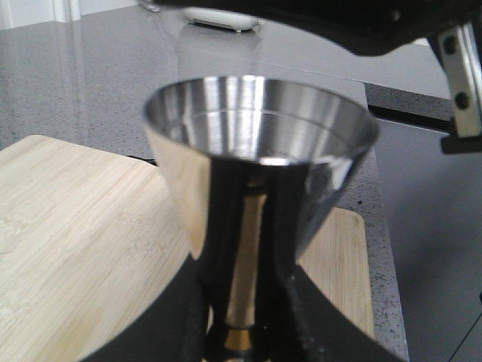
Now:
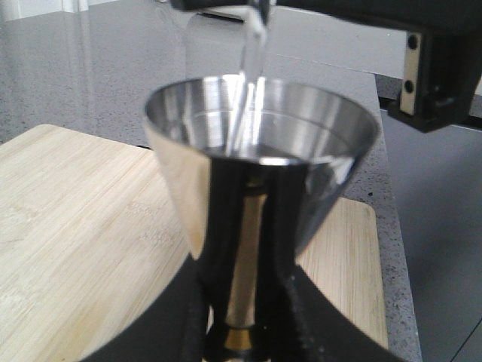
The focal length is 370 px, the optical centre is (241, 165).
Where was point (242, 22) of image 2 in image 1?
[234, 31]
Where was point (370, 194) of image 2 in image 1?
[359, 202]
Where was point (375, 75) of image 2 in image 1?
[365, 84]
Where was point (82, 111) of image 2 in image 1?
[73, 121]
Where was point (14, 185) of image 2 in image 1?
[3, 197]
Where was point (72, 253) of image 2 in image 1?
[61, 265]
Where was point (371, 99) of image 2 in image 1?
hidden
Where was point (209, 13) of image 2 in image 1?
[201, 23]
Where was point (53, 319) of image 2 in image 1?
[42, 332]
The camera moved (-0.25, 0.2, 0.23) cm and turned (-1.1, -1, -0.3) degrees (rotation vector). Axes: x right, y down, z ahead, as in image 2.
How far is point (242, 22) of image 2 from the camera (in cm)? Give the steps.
In image 1: (234, 31)
Lens distortion: small
Corrected for the turn = (234, 31) rotated by (1.1, 1, 0.3) degrees = (241, 23)
Parallax in x = 241 − 242 = -1 px, too small to triangulate
Depth ≈ 91.3 cm
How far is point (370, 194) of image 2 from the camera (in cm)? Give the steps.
In image 1: (359, 202)
Lens distortion: small
Corrected for the turn = (359, 202) rotated by (1.1, 1, 0.3) degrees = (366, 196)
Parallax in x = 366 − 370 = -4 px, too small to triangulate
Depth ≈ 31.8 cm
